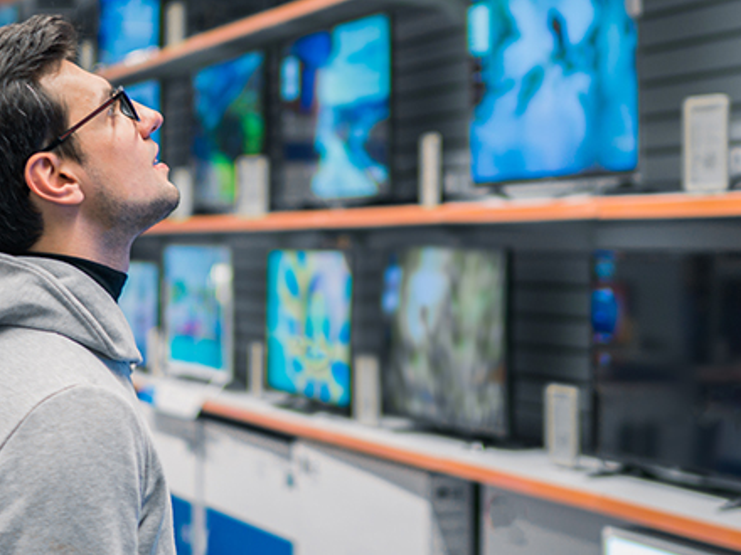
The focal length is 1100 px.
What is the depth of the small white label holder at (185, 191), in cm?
420.7
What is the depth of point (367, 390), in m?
3.01
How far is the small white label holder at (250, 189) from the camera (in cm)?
358.0
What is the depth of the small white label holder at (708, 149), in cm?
200.2
